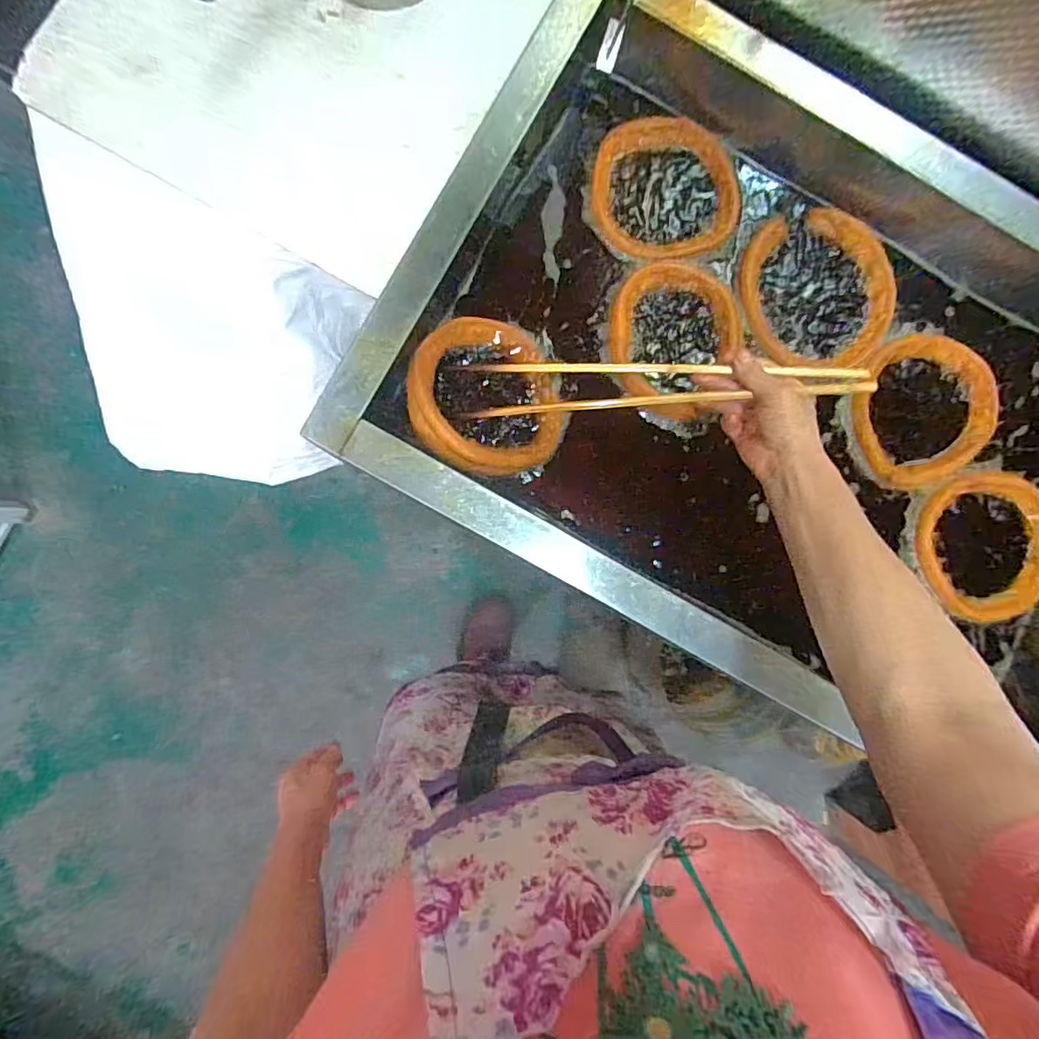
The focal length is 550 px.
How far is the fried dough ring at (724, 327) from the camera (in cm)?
60.4
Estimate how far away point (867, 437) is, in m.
0.609
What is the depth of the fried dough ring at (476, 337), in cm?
57.0
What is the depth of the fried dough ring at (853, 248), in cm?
62.1
